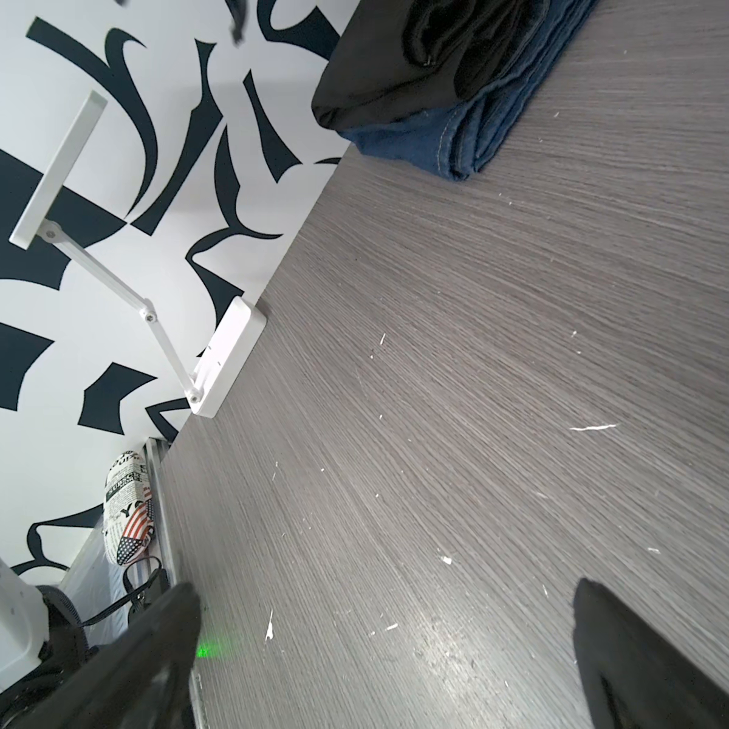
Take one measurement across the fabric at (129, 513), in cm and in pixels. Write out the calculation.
True size ≈ 14.8 cm
Edge pixels: (129, 451), (129, 564)
Apparent size = 564 - 451 = 113 px
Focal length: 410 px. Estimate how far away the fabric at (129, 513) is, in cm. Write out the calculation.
Distance from the camera = focal length * true size / apparent size = 410 * 14.8 / 113 = 53.7 cm
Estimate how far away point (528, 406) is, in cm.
25.9
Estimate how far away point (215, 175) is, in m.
0.516
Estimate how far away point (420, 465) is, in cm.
29.8
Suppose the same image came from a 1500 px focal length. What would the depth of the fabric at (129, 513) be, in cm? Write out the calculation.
Distance from the camera = focal length * true size / apparent size = 1500 * 14.8 / 113 = 196.5 cm
